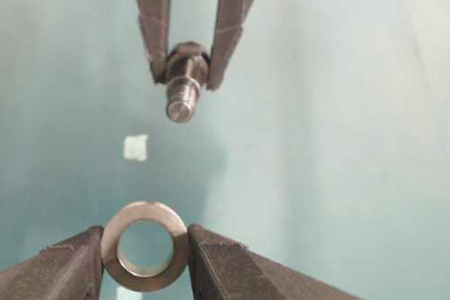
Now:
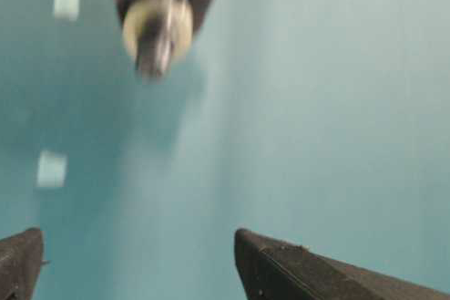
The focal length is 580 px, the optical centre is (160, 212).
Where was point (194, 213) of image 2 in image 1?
out of view
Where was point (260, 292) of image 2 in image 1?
on the gripper
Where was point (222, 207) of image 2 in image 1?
out of view
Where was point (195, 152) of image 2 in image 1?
hidden
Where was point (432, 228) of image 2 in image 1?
out of view
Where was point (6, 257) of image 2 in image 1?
on the gripper
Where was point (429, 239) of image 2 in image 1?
out of view
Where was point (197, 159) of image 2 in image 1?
hidden
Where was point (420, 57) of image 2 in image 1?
out of view
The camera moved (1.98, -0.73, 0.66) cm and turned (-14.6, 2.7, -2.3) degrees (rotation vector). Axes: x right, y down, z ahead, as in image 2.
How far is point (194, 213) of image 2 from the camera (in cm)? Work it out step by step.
In image 1: out of view, so can't triangulate
Depth ~ 26.5 cm
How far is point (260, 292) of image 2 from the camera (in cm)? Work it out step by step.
In image 1: it moves with the camera, so can't triangulate
Depth ~ 14.6 cm
